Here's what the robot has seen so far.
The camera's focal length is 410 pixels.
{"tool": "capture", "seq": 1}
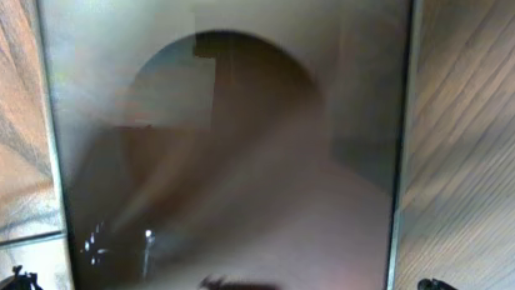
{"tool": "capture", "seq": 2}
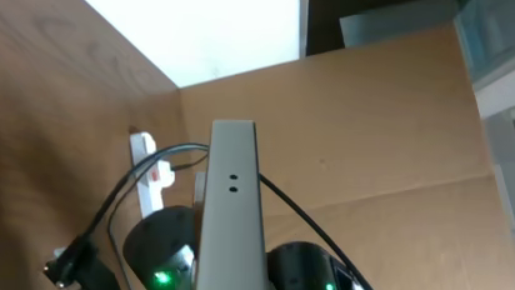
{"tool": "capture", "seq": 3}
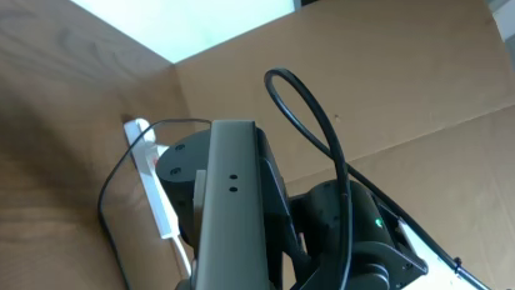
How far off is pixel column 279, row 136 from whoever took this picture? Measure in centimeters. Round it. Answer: Around 103 cm.
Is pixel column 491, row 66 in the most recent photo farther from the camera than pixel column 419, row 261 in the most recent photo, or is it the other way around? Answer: Pixel column 491, row 66 in the most recent photo, I'd say.
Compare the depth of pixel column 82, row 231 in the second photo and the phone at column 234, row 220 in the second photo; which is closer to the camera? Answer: The phone at column 234, row 220 in the second photo sits closer.
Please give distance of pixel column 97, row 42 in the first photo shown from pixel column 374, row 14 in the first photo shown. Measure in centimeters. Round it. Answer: approx 5 cm
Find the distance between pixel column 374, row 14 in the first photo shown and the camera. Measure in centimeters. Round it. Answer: Maybe 8 cm.
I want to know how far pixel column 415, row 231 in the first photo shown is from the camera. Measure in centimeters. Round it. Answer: Close to 35 cm.
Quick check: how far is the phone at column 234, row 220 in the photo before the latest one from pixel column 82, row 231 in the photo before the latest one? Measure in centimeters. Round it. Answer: It comes to 48 cm.
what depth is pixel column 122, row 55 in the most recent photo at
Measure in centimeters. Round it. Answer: Maybe 80 cm.
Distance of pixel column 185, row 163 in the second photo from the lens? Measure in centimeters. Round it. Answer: Roughly 106 cm.
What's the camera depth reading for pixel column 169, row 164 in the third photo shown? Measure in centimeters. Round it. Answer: Its depth is about 25 cm.
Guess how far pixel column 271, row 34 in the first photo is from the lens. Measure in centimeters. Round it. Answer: Depth: 8 cm.
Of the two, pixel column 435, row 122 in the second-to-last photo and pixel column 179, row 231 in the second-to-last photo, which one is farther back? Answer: Pixel column 435, row 122 in the second-to-last photo.
